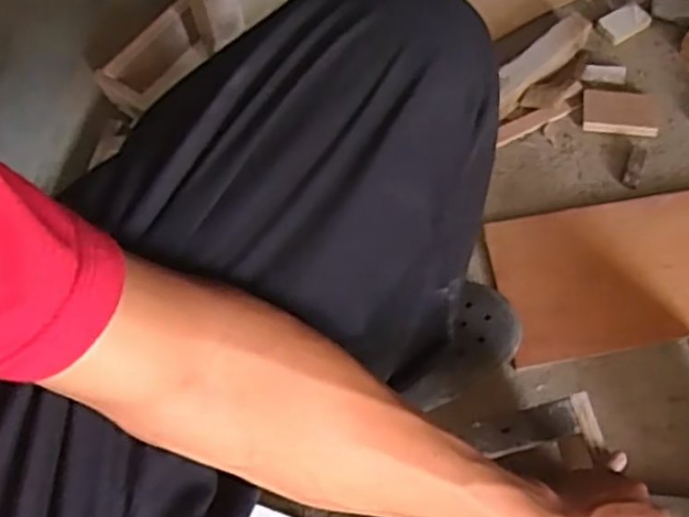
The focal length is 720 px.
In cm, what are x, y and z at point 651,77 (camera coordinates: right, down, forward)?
(41.9, -24.6, 90.4)

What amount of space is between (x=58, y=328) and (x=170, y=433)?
0.081 meters

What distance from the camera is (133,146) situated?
369mm

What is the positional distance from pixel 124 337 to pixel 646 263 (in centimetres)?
64.9

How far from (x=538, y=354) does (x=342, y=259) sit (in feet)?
1.484

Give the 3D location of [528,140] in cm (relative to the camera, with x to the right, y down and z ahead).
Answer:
(24.0, -15.3, 88.9)

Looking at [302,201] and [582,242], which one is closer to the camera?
[302,201]

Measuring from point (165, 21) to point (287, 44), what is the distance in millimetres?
602

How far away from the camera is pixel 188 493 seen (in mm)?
407

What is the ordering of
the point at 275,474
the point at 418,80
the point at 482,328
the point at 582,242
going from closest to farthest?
the point at 418,80
the point at 275,474
the point at 482,328
the point at 582,242

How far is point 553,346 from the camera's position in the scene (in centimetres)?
76.5

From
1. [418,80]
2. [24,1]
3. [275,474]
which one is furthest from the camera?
[24,1]

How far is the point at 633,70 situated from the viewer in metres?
0.916

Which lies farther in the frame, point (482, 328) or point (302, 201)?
point (482, 328)

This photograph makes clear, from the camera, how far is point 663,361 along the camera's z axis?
745 millimetres

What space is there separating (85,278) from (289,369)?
10.4cm

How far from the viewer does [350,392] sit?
1.193 ft

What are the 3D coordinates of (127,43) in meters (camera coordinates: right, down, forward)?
(-0.254, -0.262, 0.893)

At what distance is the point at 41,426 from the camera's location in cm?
35.2

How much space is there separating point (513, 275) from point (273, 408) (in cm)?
50.3

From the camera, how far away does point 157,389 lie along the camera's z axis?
0.322 metres

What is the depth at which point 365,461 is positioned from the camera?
0.371 meters

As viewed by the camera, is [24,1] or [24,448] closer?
[24,448]
